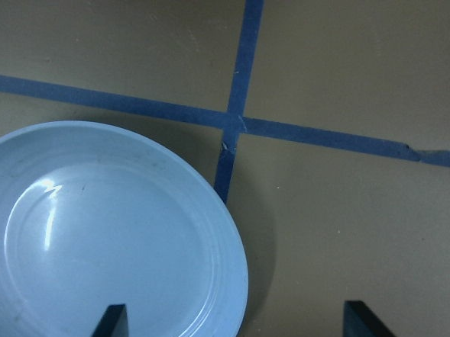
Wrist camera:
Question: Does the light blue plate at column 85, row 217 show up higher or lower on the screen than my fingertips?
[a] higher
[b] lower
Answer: [a]

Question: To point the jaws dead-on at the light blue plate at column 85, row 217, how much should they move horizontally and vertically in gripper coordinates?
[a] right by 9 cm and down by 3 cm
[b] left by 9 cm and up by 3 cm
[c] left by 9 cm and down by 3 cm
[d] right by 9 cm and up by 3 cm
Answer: [b]

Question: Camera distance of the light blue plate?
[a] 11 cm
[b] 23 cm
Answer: [b]

